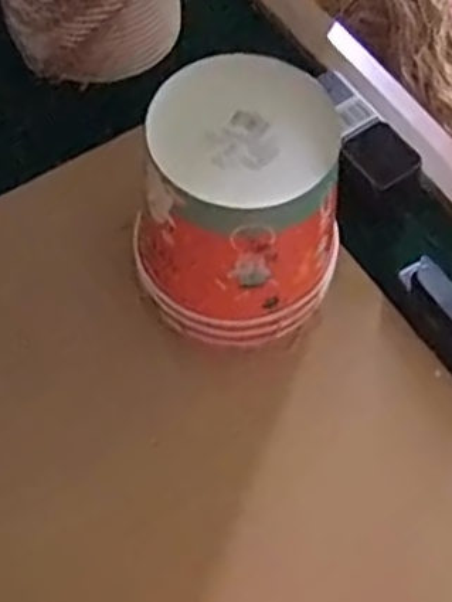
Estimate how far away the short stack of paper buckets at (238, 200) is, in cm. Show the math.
Endpoints: (238, 53), (238, 347)
Real span ~ 21.9 cm
Apparent span = 347 - 53 = 294 px
Focal length ~ 790 px
Distance from the camera = focal length * real span / apparent span = 790 * 21.9 / 294 = 58.8 cm
